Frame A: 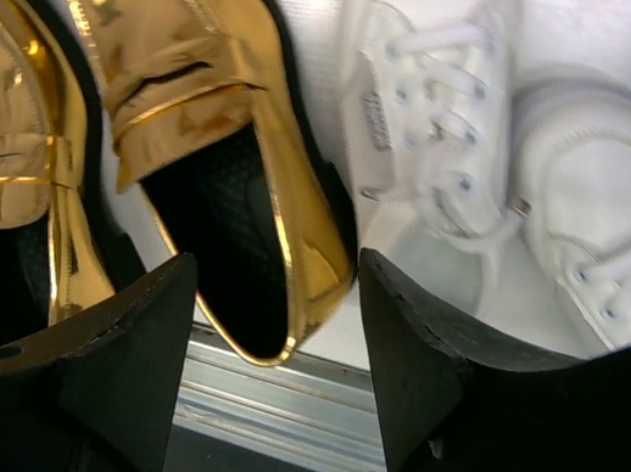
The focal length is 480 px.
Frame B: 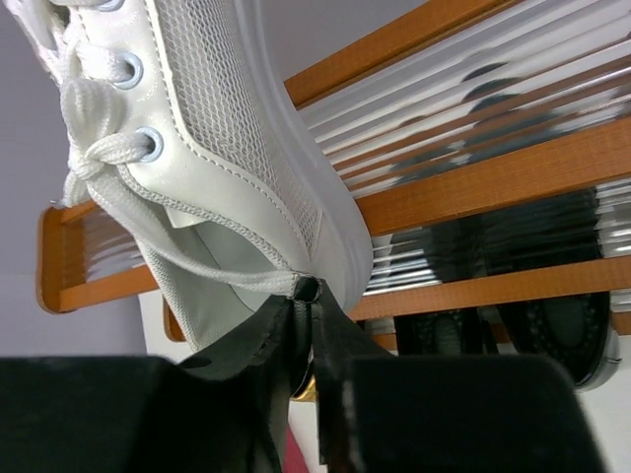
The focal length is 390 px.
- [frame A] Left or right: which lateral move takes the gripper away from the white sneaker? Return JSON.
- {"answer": "left"}
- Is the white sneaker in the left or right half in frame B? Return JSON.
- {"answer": "left"}
